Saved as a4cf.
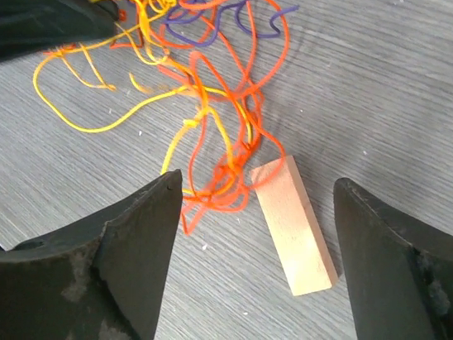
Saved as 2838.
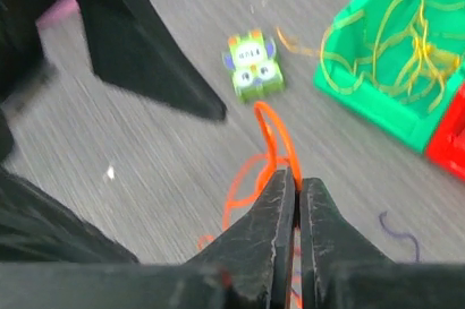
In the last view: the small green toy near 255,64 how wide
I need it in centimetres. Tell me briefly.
Roughly 4.7 centimetres.
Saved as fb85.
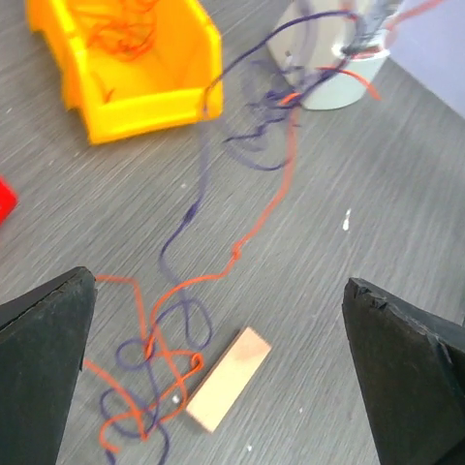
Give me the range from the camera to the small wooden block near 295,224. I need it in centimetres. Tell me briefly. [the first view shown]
19.8 centimetres.
